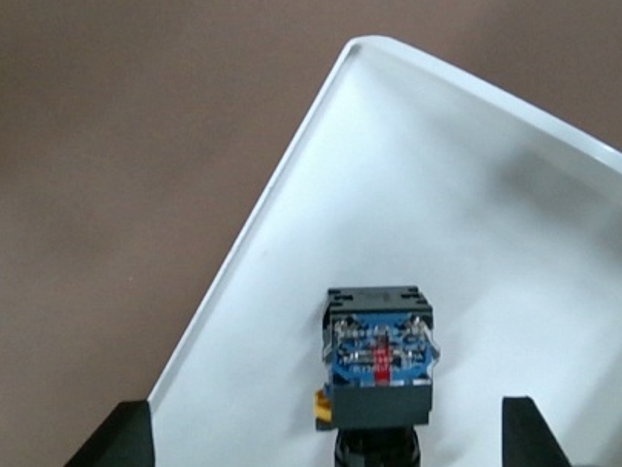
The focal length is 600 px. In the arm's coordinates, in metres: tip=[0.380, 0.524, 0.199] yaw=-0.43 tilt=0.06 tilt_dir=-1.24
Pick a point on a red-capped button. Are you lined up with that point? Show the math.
Red-capped button: pixel (380, 398)
Going straight down, the gripper lands at: (327, 378)
Error right in the image ≈ 0.015 m
Error up in the image ≈ -0.007 m
Image right, in the arm's axes = (cos(yaw), sin(yaw)) = (cos(-0.43), sin(-0.43)) = (0.909, -0.417)
Image up, in the arm's axes = (-sin(yaw), cos(yaw)) = (0.417, 0.909)
Move = error right × image right + error up × image up = 0.015 × (0.909, -0.417) + (-0.007) × (0.417, 0.909) = (0.011, -0.013) m
New position = tip + move = (0.380, 0.524) + (0.011, -0.013) = (0.391, 0.511) m
Distance to move = √(0.011² + (-0.013)²) = 0.017 m
Lined up (within 0.02 m)? 0.017 < 0.02, so yes
